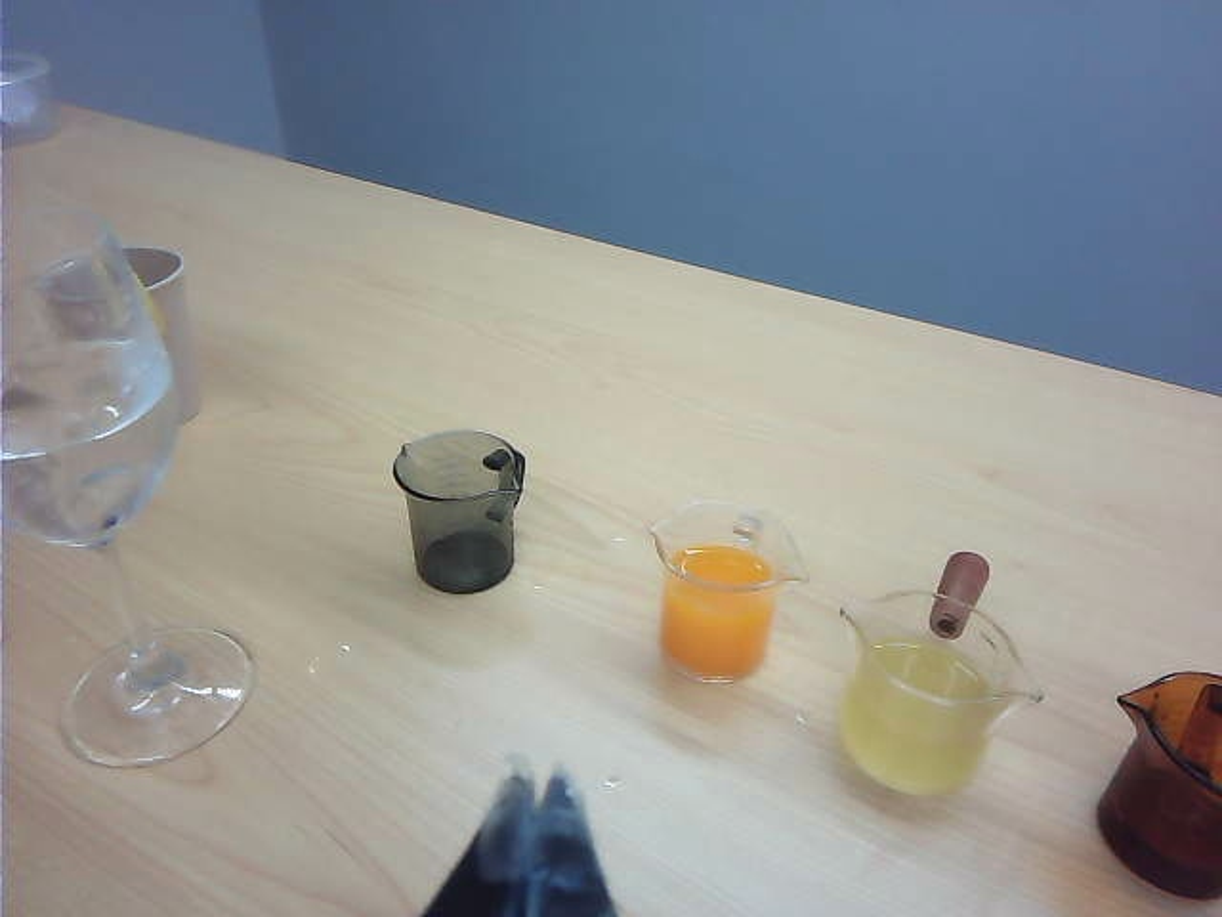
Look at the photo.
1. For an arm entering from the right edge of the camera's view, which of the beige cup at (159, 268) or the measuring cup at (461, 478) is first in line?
the measuring cup
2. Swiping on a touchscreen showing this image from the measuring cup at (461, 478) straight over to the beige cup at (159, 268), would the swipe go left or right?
left
